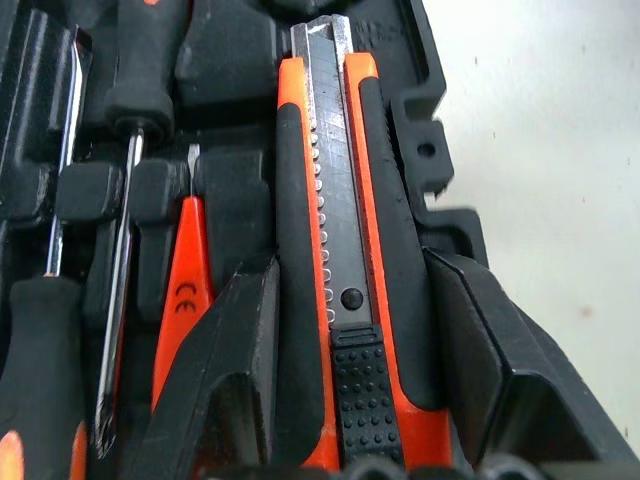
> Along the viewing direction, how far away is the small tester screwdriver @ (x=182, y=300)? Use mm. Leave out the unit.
99
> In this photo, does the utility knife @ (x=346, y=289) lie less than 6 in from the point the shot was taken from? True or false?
True
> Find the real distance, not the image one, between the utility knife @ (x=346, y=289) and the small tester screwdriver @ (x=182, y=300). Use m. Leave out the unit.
0.041
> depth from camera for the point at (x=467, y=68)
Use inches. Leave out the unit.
5.6
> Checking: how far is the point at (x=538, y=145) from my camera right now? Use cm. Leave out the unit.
13.1
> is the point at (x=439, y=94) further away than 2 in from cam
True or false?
True
